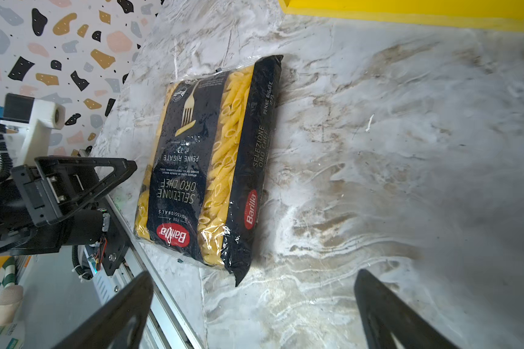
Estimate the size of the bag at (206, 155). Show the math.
Physical size ≈ 23.3 cm
Endpoints: (190, 257), (220, 71)
Size in pixels = √((220 − 190)² + (257 − 71)²) = 188 px
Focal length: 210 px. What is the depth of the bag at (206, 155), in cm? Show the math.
Distance = focal length × physical size ÷ size in pixels = 210 × 23.3 ÷ 188 = 26.0 cm
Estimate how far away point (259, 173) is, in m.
0.242
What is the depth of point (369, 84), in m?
0.227
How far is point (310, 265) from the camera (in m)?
0.212
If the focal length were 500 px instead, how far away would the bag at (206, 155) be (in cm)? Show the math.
Distance = focal length × physical size ÷ size in pixels = 500 × 23.3 ÷ 188 = 62.0 cm
